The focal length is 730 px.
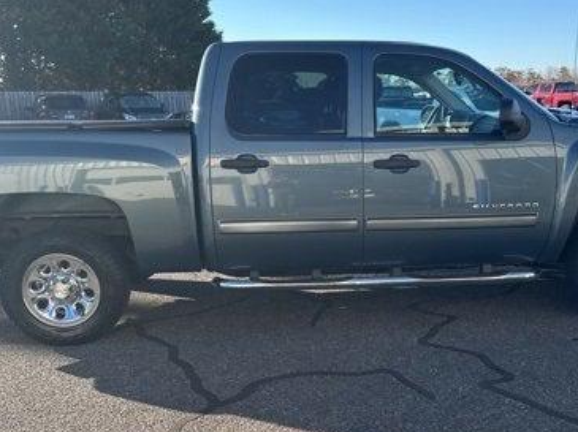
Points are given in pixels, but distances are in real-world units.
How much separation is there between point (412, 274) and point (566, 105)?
26.1 m

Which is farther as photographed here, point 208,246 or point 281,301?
point 281,301

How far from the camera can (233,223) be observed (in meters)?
5.00

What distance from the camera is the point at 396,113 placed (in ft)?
16.7

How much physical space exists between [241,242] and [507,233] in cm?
189

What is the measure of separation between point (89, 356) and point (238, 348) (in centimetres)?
99

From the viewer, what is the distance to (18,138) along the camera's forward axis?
4962 mm

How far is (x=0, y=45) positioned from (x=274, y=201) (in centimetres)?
3498

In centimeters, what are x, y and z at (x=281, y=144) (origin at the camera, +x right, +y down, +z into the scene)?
(-5, -47, 496)

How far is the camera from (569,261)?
212 inches

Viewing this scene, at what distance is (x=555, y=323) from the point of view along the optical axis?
5.24m

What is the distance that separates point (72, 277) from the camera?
512 cm

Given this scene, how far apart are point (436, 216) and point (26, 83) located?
35.2 meters

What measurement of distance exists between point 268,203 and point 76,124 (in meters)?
1.41

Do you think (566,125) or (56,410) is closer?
(56,410)

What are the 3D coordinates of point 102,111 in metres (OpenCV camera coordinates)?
(-7.86, -4.36, 31.93)

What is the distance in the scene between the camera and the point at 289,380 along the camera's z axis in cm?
437

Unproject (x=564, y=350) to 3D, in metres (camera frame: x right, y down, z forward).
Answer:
(1.81, 0.88, 4.69)

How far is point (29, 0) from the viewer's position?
35345 mm

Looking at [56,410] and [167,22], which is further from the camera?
[167,22]

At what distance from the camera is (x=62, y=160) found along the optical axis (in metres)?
4.89

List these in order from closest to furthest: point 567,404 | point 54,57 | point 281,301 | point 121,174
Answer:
point 567,404
point 121,174
point 281,301
point 54,57

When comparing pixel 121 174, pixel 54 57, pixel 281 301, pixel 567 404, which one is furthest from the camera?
pixel 54 57
